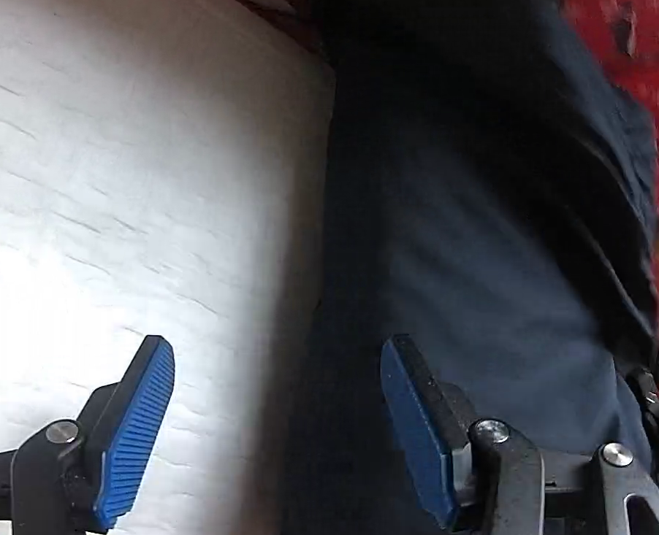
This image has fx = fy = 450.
What's the distance to the point at <237, 229> from the camera position (mm)? Digits only.
213
Tell me the distance between the camera and the point at <163, 23>. (Unit: mm) Digits only.
207
Which of these is closer to the viewer: the point at <35, 287> or the point at <109, 59>?
point at <35, 287>
what is distance of the point at <64, 450> to the camera
(Unit: mm) Digits only.
61
Would you say the point at <253, 272> is behind the point at <76, 349>, depth-wise, from the camera's view? Yes or no?
Yes.
